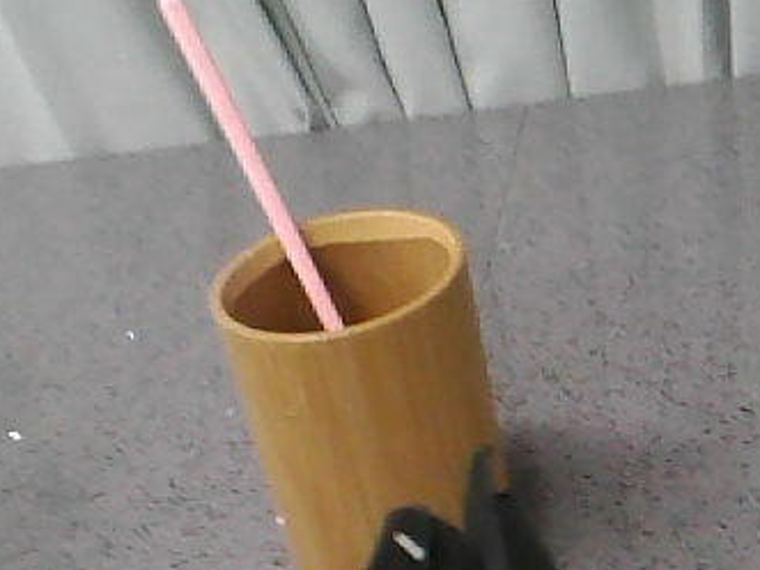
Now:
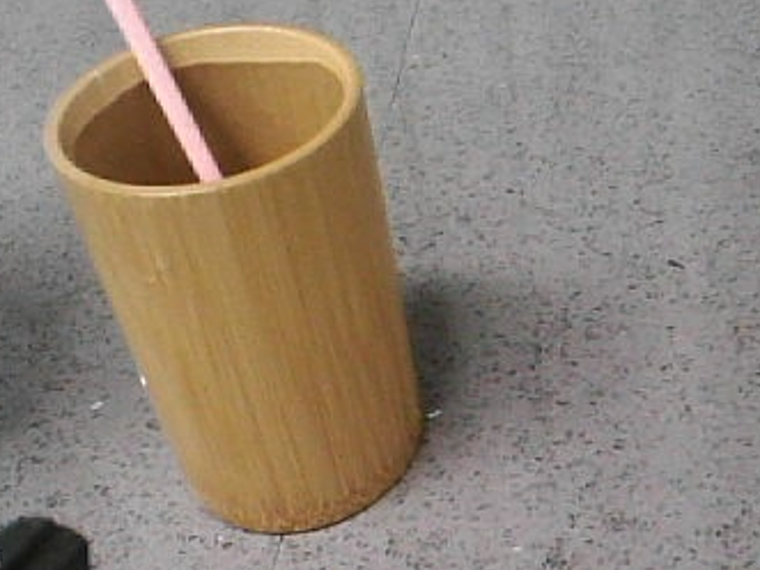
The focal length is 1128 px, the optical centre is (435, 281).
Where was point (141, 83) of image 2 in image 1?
[283, 260]
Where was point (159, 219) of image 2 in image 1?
[304, 359]
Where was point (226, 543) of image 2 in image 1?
out of view
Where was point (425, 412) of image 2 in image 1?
hidden
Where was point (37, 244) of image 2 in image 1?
[175, 414]
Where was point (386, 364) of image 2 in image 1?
hidden
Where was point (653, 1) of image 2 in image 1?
[715, 190]
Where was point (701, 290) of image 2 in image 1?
out of view
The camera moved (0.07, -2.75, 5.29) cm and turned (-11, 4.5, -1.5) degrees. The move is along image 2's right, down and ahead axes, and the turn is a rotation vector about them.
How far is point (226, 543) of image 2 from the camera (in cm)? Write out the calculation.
In image 1: out of view, so can't triangulate
Depth: about 34.6 cm
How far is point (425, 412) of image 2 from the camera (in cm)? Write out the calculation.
In image 1: hidden, so can't triangulate
Depth: about 37.6 cm
